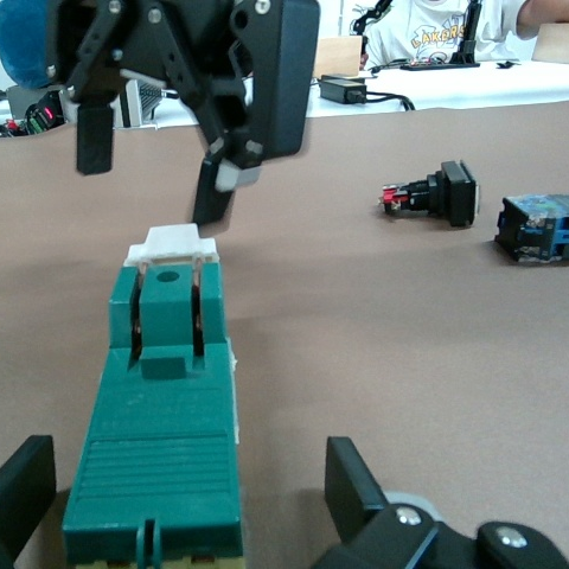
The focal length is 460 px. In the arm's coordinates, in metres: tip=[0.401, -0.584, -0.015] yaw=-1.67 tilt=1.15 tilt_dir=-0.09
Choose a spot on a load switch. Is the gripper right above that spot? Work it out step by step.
Load switch: pixel (158, 440)
Spot straight below the gripper: (189, 463)
Gap right in the picture: about -0.005 m
Gap up in the picture: about -0.022 m (measured parallel to the ground, though from here the point appears above the landing spot)
Picture right, in the arm's axes = (cos(yaw), sin(yaw)) = (cos(-1.67), sin(-1.67)) = (-0.099, -0.995)
Picture up, in the arm's axes = (-sin(yaw), cos(yaw)) = (0.995, -0.099)
Move = gap right * picture right + gap up * picture up = -0.005 * (-0.099, -0.995) + (-0.022) * (0.995, -0.099) = (-0.021, 0.007) m
Goal = tip + move = (0.401, -0.584) + (-0.021, 0.007) = (0.380, -0.577) m
Distance to move = sqrt((-0.021)^2 + 0.007^2) = 0.022 m
Lined up (within 0.02 m)? 0.022 >= 0.02, so no
